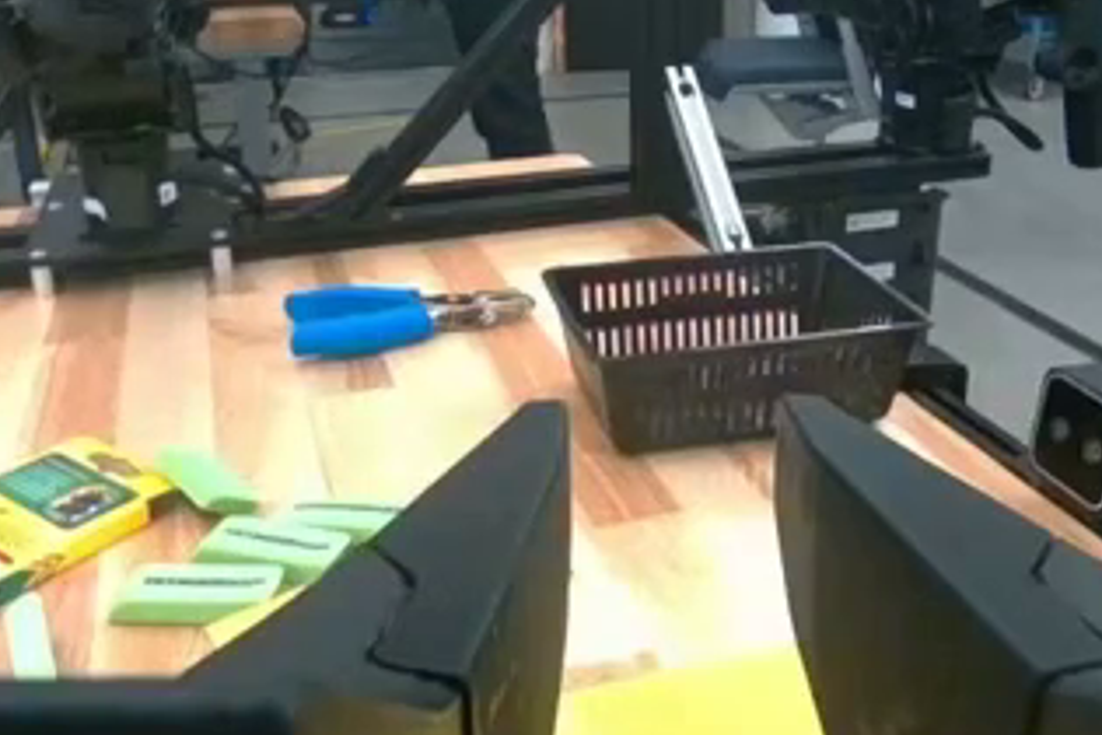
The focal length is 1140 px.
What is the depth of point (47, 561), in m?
0.41
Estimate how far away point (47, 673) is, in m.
0.37
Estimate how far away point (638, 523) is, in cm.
45.1
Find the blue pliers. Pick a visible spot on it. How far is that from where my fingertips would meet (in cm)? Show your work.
Where the fingertips would meet: at (686, 444), depth: about 11.0 cm
Blue pliers: at (351, 320), depth: about 60.1 cm
Forward = object depth - fingertip depth = 60.1 - 11.0 = 49.1 cm
Right of the fingertips: about -13.2 cm
Down from the fingertips: about 2.0 cm
Total distance = sqrt(forward^2 + right^2 + down^2) = sqrt(49.1^2 + (-13.2)^2 + 2.0^2) = 50.9 cm
